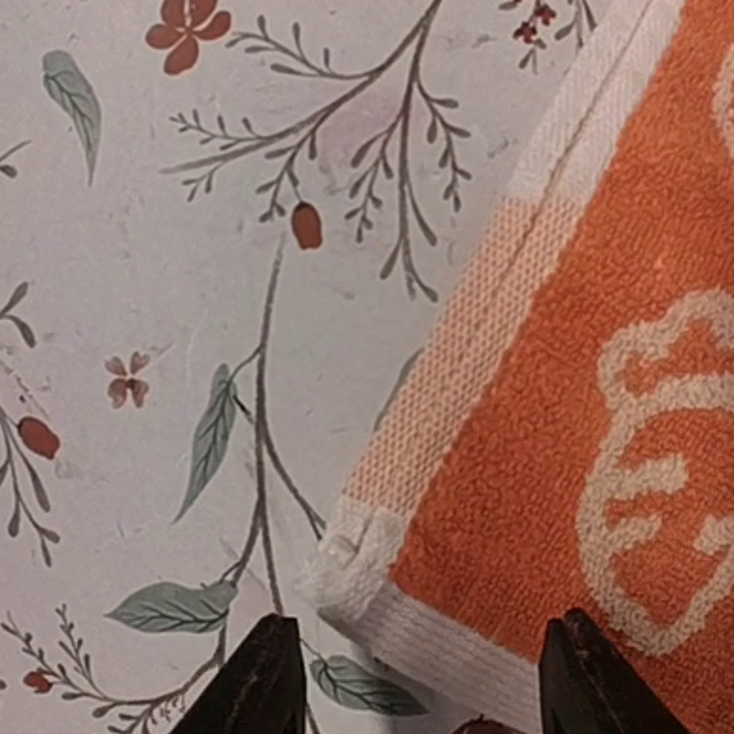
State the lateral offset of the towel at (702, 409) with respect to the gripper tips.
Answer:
right by 4.8 centimeters
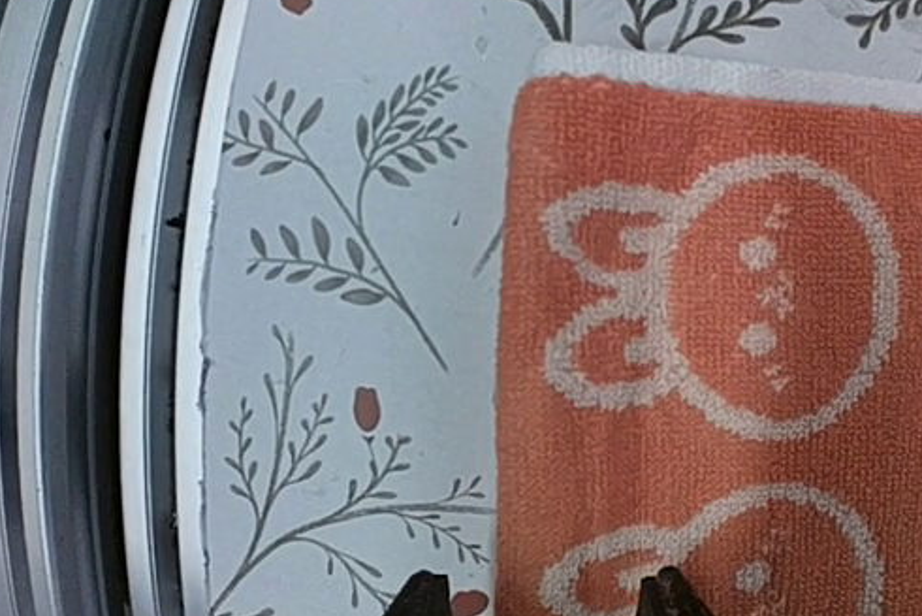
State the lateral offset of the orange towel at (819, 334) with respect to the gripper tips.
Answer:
right by 4.9 centimeters
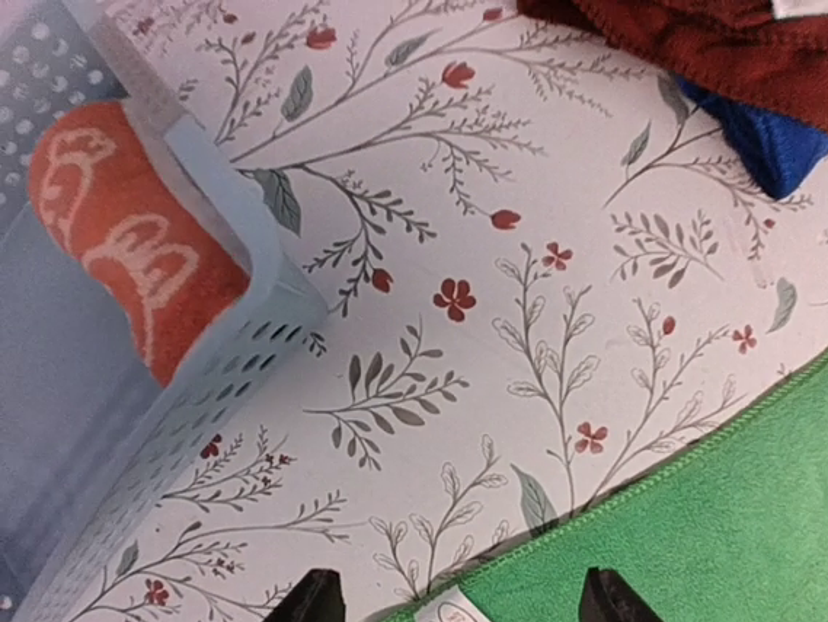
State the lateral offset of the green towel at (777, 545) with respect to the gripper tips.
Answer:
right by 15.0 centimeters
